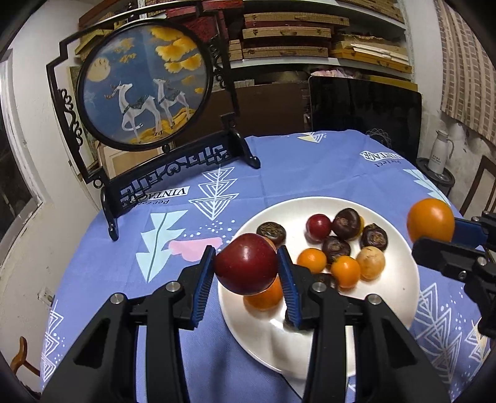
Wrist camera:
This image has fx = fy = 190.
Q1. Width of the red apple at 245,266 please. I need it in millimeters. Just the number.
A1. 37

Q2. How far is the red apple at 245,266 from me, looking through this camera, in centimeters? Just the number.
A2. 10.2

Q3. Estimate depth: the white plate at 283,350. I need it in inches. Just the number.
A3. 5.8

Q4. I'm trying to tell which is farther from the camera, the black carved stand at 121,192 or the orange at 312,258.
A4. black carved stand

